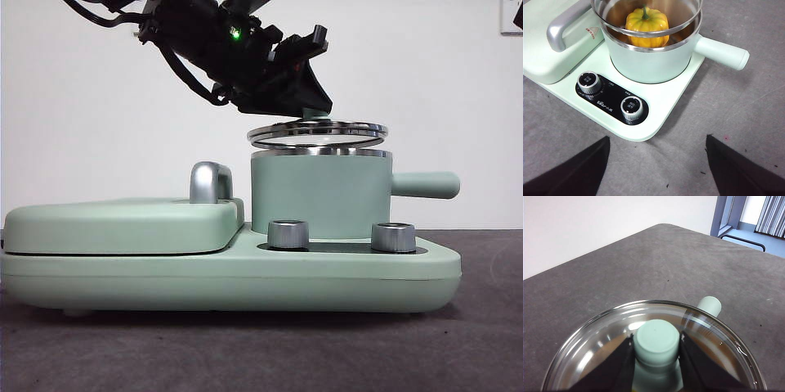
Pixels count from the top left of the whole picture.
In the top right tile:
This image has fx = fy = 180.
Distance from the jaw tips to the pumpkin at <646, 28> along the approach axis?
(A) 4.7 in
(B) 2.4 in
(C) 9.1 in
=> (C) 9.1 in
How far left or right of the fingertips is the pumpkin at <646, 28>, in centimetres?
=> 1.9 cm left
